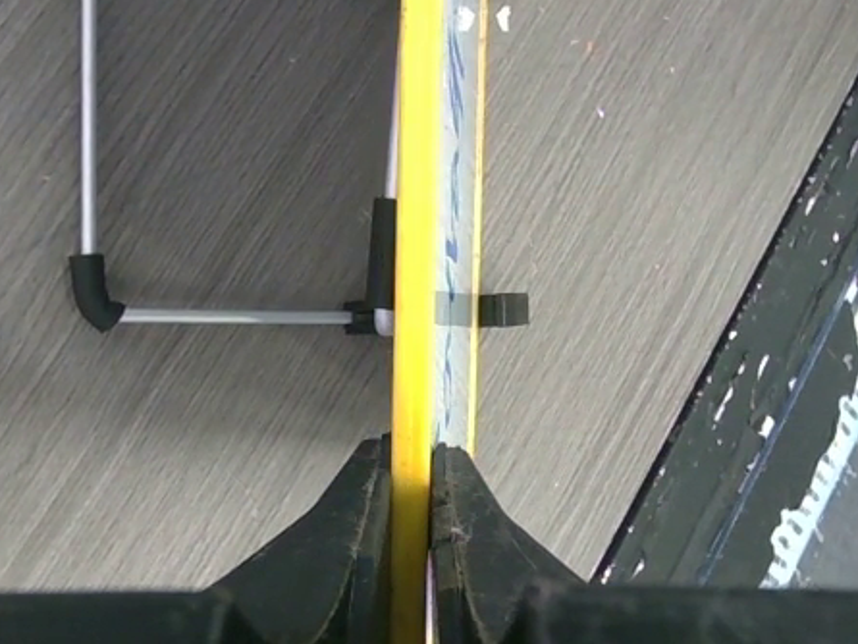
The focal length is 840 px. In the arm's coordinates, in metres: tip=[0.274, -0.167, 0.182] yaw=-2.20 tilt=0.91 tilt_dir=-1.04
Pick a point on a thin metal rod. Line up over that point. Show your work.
Thin metal rod: pixel (139, 315)
Spot straight below the gripper: (193, 382)
Offset right in the picture: about -0.019 m
Offset up in the picture: about 0.024 m
Picture right, in the arm's axes = (cos(yaw), sin(yaw)) = (cos(-2.20), sin(-2.20)) = (-0.589, -0.808)
Picture up, in the arm's axes = (-sin(yaw), cos(yaw)) = (0.808, -0.589)
Move = offset right * picture right + offset up * picture up = -0.019 * (-0.589, -0.808) + 0.024 * (0.808, -0.589) = (0.031, 0.001) m
New position = tip + move = (0.274, -0.167) + (0.031, 0.001) = (0.305, -0.166) m
Distance to move = sqrt(0.031^2 + 0.001^2) = 0.031 m
Lined up already (within 0.02 m)? 0.031 >= 0.02, so no
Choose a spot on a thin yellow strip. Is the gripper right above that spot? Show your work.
Thin yellow strip: pixel (429, 122)
Spot straight below the gripper: (193, 382)
Offset right in the picture: about -0.012 m (measured in the arm's xy plane; from this camera angle, the point appears right of the landing spot)
Offset up in the picture: about 0.052 m
Picture right, in the arm's axes = (cos(yaw), sin(yaw)) = (cos(-2.20), sin(-2.20)) = (-0.589, -0.808)
Picture up, in the arm's axes = (-sin(yaw), cos(yaw)) = (0.808, -0.589)
Move = offset right * picture right + offset up * picture up = -0.012 * (-0.589, -0.808) + 0.052 * (0.808, -0.589) = (0.049, -0.021) m
New position = tip + move = (0.274, -0.167) + (0.049, -0.021) = (0.323, -0.188) m
Distance to move = sqrt(0.049^2 + (-0.021)^2) = 0.053 m
Lined up (within 0.02 m)? 0.053 >= 0.02, so no
